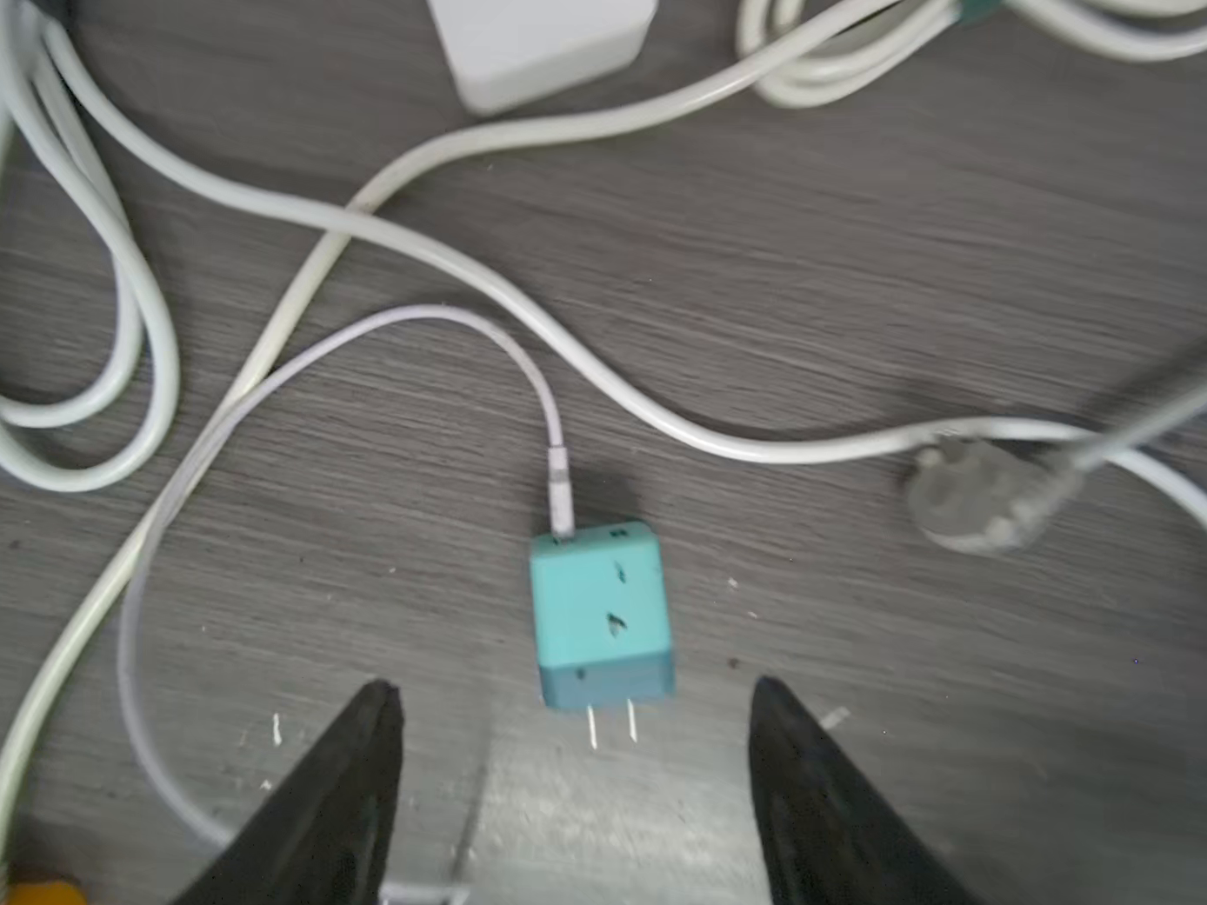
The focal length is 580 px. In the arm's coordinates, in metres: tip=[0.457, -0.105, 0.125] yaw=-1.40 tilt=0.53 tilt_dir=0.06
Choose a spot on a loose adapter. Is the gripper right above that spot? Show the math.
Loose adapter: at (600, 608)
Spot straight below the gripper: (544, 588)
Offset right in the image: about 0.016 m
Offset up in the image: about -0.005 m
Image right, in the arm's axes = (cos(yaw), sin(yaw)) = (cos(-1.40), sin(-1.40)) = (0.170, -0.985)
Image up, in the arm's axes = (-sin(yaw), cos(yaw)) = (0.985, 0.170)
Move = offset right * image right + offset up * image up = 0.016 * (0.170, -0.985) + (-0.005) * (0.985, 0.170) = (-0.002, -0.017) m
Goal = tip + move = (0.457, -0.105) + (-0.002, -0.017) = (0.455, -0.122) m
Length of the move = sqrt((-0.002)^2 + (-0.017)^2) = 0.017 m
Lined up (within 0.02 m)? 0.017 < 0.02, so yes
